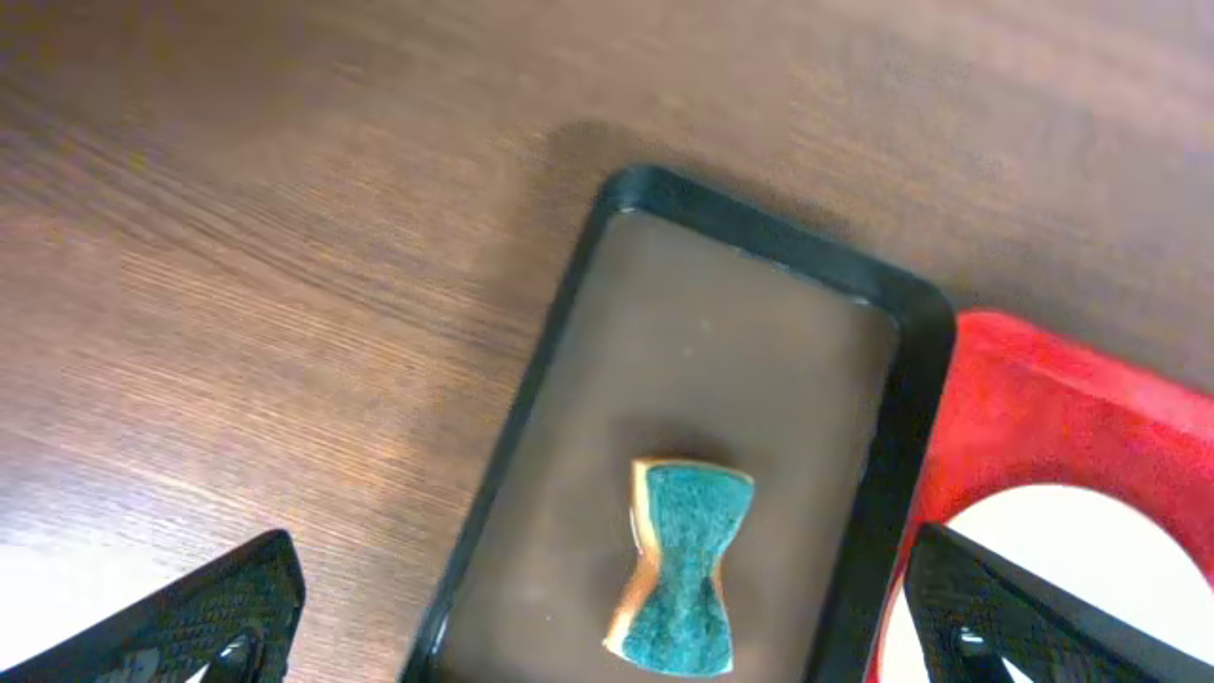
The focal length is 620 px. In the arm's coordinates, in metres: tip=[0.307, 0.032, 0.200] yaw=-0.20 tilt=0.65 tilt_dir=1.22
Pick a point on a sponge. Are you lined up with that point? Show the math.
Sponge: pixel (668, 634)
Where the gripper would land, going straight down: (557, 491)
Error right in the picture ≈ 0.049 m
Error up in the picture ≈ -0.059 m
Picture right, in the arm's axes = (cos(yaw), sin(yaw)) = (cos(-0.20), sin(-0.20)) = (0.980, -0.199)
Picture up, in the arm's axes = (-sin(yaw), cos(yaw)) = (0.199, 0.980)
Move = error right × picture right + error up × picture up = 0.049 × (0.980, -0.199) + (-0.059) × (0.199, 0.980) = (0.036, -0.068) m
Goal = tip + move = (0.307, 0.032) + (0.036, -0.068) = (0.343, -0.036) m
Length of the move = √(0.036² + (-0.068)²) = 0.077 m
Lined up (within 0.02 m)? 0.077 ≥ 0.02, so no
